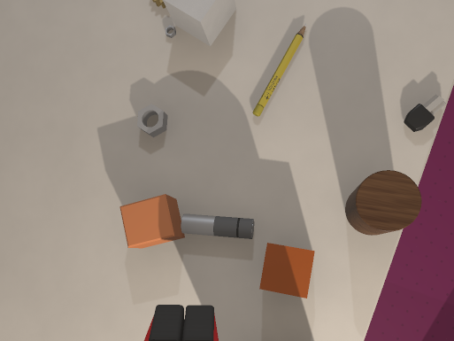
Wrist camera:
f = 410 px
For the jaws to reach point <96, 43>, they need to travel 0.116 m to the left, 0.070 m up and 0.356 m forward.
Only counting the approach direction, the cube at <287, 270> is forward of the fingertip plane by 0.179 m.
The separation between the fingertips and the nut at <147, 114> measures 0.305 m.
In the left-right direction, the block at <151, 221> is displaced from the claw by 0.046 m to the left.
The axial distance from the jaws to the cylinder at <383, 203> is 0.171 m.
Measured left/right from the fingertips, the nut at <170, 28> sits 0.038 m to the left.
The straight-line distance between the gripper tips and the pencil is 0.307 m.
Taken left-right from the claw, the battery is located 0.012 m to the right.
